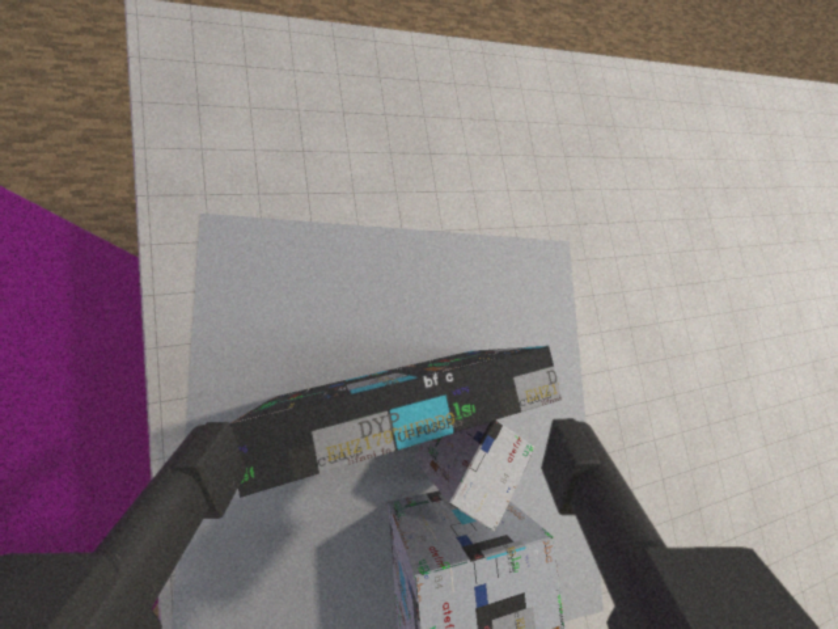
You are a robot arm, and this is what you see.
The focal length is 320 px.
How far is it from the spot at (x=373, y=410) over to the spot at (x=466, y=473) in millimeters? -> ~71 millimetres
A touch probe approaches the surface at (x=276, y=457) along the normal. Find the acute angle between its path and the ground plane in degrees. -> ~90 deg
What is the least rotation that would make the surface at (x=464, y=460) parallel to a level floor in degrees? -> ~89 deg
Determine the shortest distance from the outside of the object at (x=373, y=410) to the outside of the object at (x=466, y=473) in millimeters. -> ~6 millimetres
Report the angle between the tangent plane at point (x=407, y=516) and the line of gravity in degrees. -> ~0 deg
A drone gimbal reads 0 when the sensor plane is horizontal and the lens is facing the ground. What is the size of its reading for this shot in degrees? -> ~16 deg
